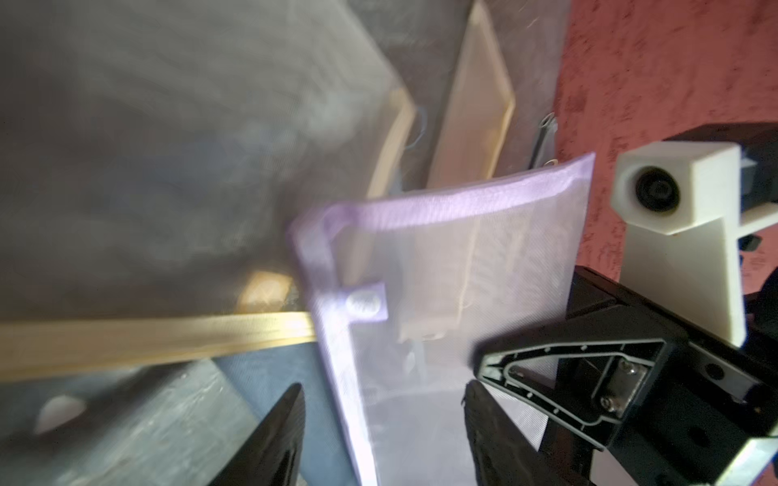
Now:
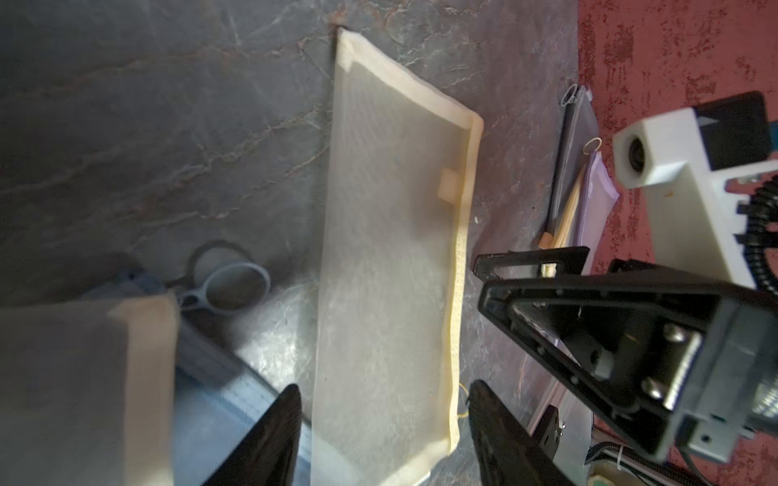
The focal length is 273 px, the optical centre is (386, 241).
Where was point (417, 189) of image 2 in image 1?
[475, 129]
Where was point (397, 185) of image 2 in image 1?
[469, 119]
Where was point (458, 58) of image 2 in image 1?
[509, 54]
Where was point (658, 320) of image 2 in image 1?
moved
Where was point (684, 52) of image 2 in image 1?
[614, 117]
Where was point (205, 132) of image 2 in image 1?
[418, 18]
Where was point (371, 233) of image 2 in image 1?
[453, 143]
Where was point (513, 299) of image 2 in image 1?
moved
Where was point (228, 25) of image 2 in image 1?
out of view
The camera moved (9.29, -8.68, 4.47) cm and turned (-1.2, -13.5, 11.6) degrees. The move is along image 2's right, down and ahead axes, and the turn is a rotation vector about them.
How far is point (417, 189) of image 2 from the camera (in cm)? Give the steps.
In image 1: (475, 129)
Lens distortion: small
With the camera's turn undone = (475, 129) rotated by (1.2, 13.5, -11.6) degrees = (525, 86)
Shift in x = 525 - 417 = 108 px
Pixels from centre = 525 - 386 = 139 px
Depth = (focal length × move right - pixels from centre × move ahead) / shift = (273 × 9.29 - 139 × 4.47) / 108 = (2536.17 - 621.33) / 108 = 1914.84 / 108 = 17.7 cm
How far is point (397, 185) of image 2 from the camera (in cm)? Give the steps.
In image 1: (469, 119)
Lens distortion: small
With the camera's turn undone = (469, 119) rotated by (1.2, 13.5, -11.6) degrees = (516, 77)
Shift in x = 516 - 397 = 119 px
Pixels from centre = 516 - 386 = 130 px
Depth = (focal length × move right - pixels from centre × move ahead) / shift = (273 × 9.29 - 130 × 4.47) / 119 = (2536.17 - 581.1) / 119 = 1955.07 / 119 = 16.4 cm
